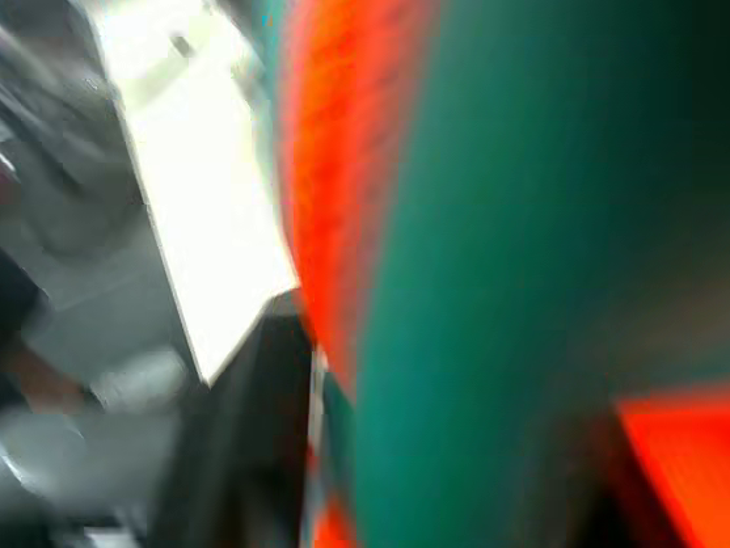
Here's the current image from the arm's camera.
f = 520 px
**Question:** Report the depth value at the spot at (359,214). Give it in millimetres.
**Answer:** Looks like 61 millimeters.

**Question:** Is the spot at (653,345) less than 40 millimeters away from where the picture was taken? (Y/N)
**Answer:** N.

**Question:** Need depth of the spot at (467,66) from the camera. Give it in millimetres.
**Answer:** The depth is 55 millimeters.

**Question:** Give me the range from the camera to the spot at (678,315). Give it in millimetres.
**Answer:** Depth: 58 millimeters.

**Question:** Camera-to-spot at (467,311) range? Give it in millimetres.
**Answer:** Approximately 59 millimeters.

